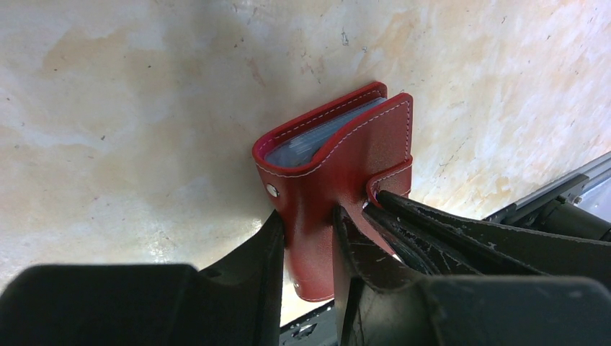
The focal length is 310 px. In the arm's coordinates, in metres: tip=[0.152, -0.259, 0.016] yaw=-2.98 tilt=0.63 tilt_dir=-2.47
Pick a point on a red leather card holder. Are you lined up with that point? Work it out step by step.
Red leather card holder: pixel (359, 165)
Going straight down, the gripper lands at: (310, 213)
Error right in the picture ≈ 0.018 m
Error up in the picture ≈ 0.026 m
Picture right, in the arm's axes = (cos(yaw), sin(yaw)) = (cos(-2.98), sin(-2.98)) = (-0.987, -0.161)
Picture up, in the arm's axes = (-sin(yaw), cos(yaw)) = (0.161, -0.987)
Move = error right × picture right + error up × picture up = 0.018 × (-0.987, -0.161) + 0.026 × (0.161, -0.987) = (-0.014, -0.029) m
Goal = tip + move = (0.152, -0.259) + (-0.014, -0.029) = (0.138, -0.288) m
Length of the move = √((-0.014)² + (-0.029)²) = 0.032 m
Lined up (within 0.02 m)? 0.032 ≥ 0.02, so no
